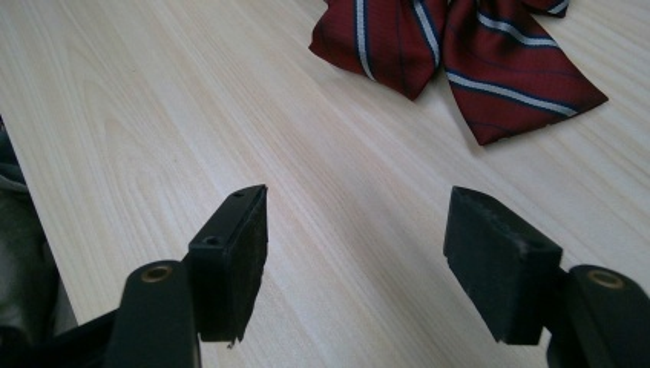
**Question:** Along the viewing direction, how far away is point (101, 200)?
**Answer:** 206 millimeters

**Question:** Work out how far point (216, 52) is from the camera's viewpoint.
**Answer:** 219 millimeters

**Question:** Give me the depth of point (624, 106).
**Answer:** 158 millimeters

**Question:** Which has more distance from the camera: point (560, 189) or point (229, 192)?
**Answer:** Point (229, 192)

